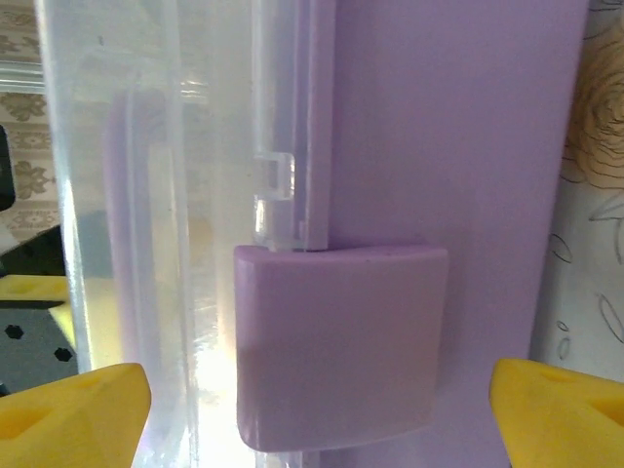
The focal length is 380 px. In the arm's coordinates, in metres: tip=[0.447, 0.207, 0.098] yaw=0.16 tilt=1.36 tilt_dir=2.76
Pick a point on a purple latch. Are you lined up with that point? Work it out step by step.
Purple latch: at (336, 341)
Going straight down, the gripper lands at: (447, 366)
Offset right in the picture ≈ 0.016 m (as if seen from straight overhead; perspective puts the point's pixel left of the landing spot)
Offset up in the picture ≈ 0.012 m
Picture right, in the arm's axes = (cos(yaw), sin(yaw)) = (cos(0.16), sin(0.16)) = (0.987, 0.159)
Picture up, in the arm's axes = (-sin(yaw), cos(yaw)) = (-0.159, 0.987)
Move = offset right × picture right + offset up × picture up = 0.016 × (0.987, 0.159) + 0.012 × (-0.159, 0.987) = (0.014, 0.014) m
New position = tip + move = (0.447, 0.207) + (0.014, 0.014) = (0.461, 0.221) m
Distance to move = √(0.014² + 0.014²) = 0.01980 m
Lined up (within 0.02 m)? 0.01980 < 0.02, so yes
